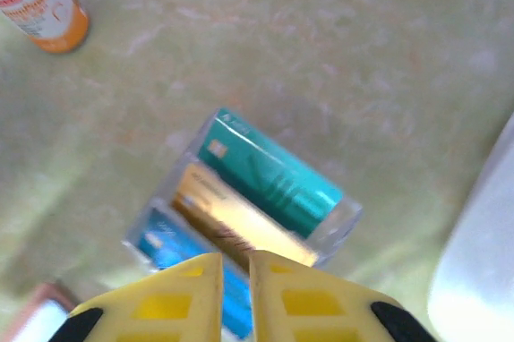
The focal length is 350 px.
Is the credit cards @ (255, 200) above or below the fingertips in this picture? above
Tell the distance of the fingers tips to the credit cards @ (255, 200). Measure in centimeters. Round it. 12 centimetres
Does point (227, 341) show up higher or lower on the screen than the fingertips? lower
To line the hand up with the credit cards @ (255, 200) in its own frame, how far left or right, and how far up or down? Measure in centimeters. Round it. 1 centimetre right / 6 centimetres down
